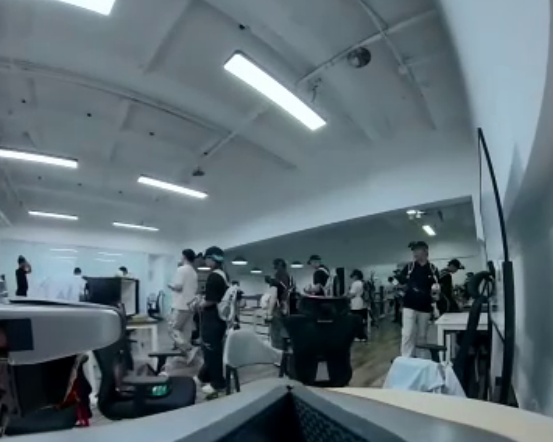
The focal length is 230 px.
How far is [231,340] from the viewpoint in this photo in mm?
1518

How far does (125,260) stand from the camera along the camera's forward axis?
18.564ft

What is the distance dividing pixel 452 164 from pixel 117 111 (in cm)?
445.6

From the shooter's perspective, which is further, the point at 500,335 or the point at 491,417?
the point at 500,335

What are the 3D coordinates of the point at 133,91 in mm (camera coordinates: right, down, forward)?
(-1729, -1635, 2575)

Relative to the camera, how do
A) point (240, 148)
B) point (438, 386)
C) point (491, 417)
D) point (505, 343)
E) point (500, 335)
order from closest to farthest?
point (491, 417), point (505, 343), point (500, 335), point (438, 386), point (240, 148)

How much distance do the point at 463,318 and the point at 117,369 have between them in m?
2.877

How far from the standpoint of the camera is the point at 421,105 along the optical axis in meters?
2.523

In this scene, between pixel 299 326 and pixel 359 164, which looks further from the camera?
pixel 359 164

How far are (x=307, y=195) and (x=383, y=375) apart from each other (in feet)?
9.786

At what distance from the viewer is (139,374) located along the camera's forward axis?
3.839 ft

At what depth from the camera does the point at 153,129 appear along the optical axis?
3.504 meters

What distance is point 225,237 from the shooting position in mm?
5624

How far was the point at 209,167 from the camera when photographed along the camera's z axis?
15.226ft

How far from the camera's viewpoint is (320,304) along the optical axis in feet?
4.492

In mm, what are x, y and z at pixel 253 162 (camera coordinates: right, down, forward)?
(-445, -1114, 4520)

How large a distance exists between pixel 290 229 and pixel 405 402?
373.7 centimetres

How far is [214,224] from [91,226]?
3316 mm

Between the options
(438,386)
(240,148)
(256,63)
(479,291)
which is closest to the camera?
(438,386)

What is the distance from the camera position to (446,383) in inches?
32.83

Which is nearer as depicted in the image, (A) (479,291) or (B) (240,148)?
(A) (479,291)

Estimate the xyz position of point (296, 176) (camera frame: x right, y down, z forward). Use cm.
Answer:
(35.6, -80.4, 426.3)

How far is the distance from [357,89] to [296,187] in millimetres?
2057
